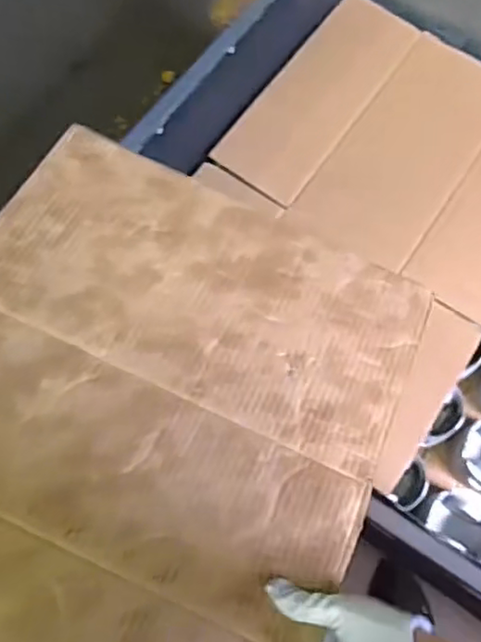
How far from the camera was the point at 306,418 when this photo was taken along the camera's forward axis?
637 mm

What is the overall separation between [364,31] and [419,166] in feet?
0.851

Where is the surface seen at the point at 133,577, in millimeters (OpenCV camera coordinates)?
(-89, 217, 543)

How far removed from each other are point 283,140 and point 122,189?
12.51 inches

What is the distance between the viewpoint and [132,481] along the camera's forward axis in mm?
583

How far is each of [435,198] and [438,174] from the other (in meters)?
0.041

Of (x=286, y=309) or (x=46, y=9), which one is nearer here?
(x=286, y=309)

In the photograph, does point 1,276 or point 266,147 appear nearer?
point 1,276

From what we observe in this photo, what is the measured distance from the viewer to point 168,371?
64.1 centimetres

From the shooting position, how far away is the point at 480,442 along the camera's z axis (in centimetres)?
84.5

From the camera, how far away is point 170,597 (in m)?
0.540

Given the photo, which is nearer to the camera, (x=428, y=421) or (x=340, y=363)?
(x=340, y=363)

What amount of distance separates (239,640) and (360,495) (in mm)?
169

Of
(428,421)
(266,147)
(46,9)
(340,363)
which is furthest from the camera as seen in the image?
(46,9)

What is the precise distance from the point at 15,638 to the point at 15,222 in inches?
16.29

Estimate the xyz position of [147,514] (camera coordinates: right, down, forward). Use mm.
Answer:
(-82, 172, 570)

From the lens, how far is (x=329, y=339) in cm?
68.1

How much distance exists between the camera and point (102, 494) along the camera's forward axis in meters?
0.575

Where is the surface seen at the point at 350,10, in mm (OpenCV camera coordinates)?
(186, -520, 1017)

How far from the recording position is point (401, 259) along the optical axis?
89.3 cm

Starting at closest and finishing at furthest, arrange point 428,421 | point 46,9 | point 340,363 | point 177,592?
point 177,592, point 340,363, point 428,421, point 46,9

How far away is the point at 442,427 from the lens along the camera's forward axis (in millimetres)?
836

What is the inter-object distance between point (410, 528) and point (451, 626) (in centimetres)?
51.3
